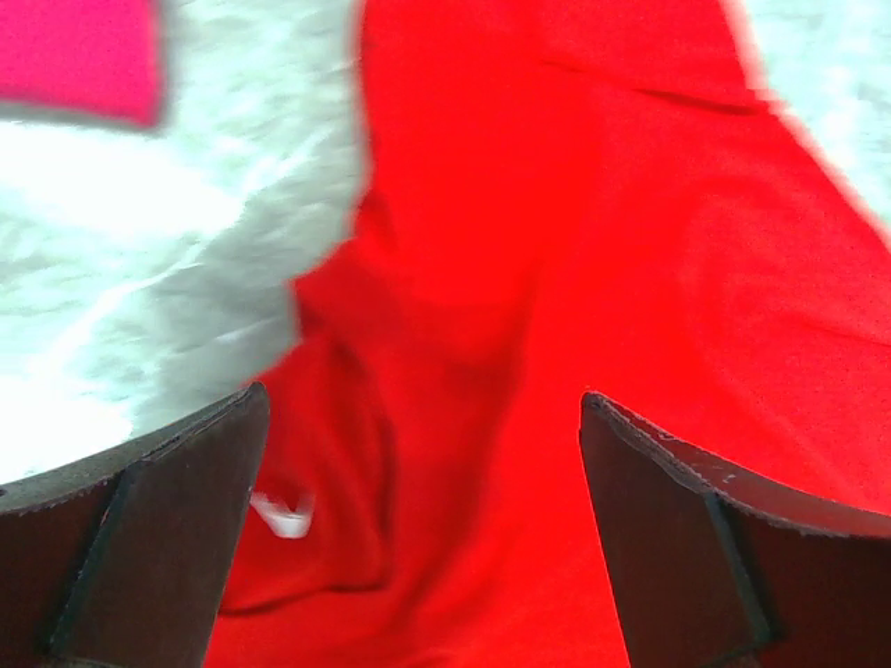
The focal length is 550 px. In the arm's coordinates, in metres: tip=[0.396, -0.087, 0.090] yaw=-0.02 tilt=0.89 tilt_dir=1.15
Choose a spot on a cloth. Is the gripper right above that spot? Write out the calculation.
Cloth: at (81, 56)
Going straight down, the gripper lands at: (354, 369)
Gap right in the picture ≈ -0.083 m
Gap up in the picture ≈ 0.094 m
Picture right, in the arm's axes = (cos(yaw), sin(yaw)) = (cos(-0.02), sin(-0.02)) = (1.000, -0.020)
Picture up, in the arm's axes = (-sin(yaw), cos(yaw)) = (0.020, 1.000)
Move = gap right × picture right + gap up × picture up = -0.083 × (1.000, -0.020) + 0.094 × (0.020, 1.000) = (-0.081, 0.096) m
Target = tip + move = (0.396, -0.087) + (-0.081, 0.096) = (0.315, 0.009) m
Distance to move = √((-0.081)² + 0.096²) = 0.126 m
Lined up (within 0.02 m)? 0.126 ≥ 0.02, so no
